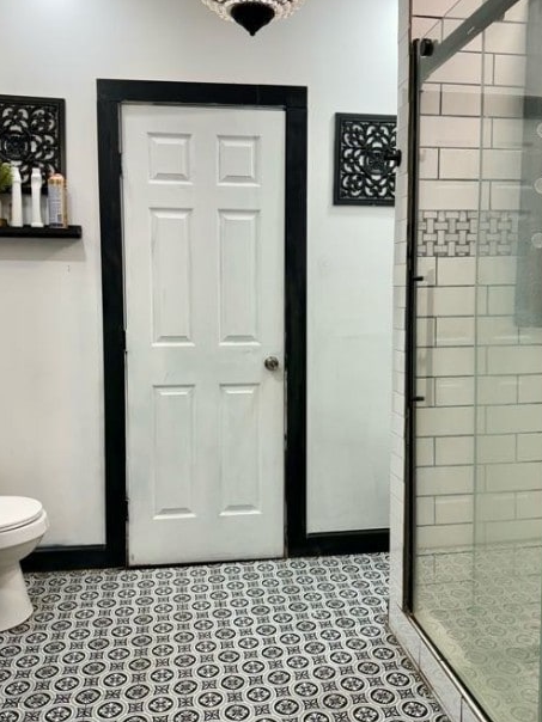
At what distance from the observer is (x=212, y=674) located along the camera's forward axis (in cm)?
212

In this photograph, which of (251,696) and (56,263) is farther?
(56,263)

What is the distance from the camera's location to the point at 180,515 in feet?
9.76

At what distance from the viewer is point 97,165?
278 centimetres

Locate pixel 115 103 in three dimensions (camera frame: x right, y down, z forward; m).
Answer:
(-0.66, -1.10, 2.76)

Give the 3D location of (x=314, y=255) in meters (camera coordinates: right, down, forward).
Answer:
(0.20, -0.48, 2.94)

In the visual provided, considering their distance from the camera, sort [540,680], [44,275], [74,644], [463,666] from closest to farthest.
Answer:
[540,680], [463,666], [74,644], [44,275]

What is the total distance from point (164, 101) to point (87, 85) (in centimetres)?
32

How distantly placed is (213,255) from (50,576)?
1.59 metres

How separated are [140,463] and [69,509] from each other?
0.37m

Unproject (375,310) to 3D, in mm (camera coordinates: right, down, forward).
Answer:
(486, -238, 3018)

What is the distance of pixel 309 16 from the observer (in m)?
2.83

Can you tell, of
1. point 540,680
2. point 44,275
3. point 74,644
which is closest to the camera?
point 540,680

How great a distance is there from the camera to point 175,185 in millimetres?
2838

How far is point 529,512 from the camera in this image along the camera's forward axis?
158cm

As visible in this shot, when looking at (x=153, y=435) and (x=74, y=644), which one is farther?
(x=153, y=435)

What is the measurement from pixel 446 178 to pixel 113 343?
159 cm

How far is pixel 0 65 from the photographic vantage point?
2711 mm

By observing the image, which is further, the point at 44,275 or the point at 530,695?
the point at 44,275

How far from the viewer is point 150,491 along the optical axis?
116 inches

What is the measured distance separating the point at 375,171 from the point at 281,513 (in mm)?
1626

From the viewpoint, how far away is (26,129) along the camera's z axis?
2.73 meters

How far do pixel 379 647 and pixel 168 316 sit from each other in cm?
159
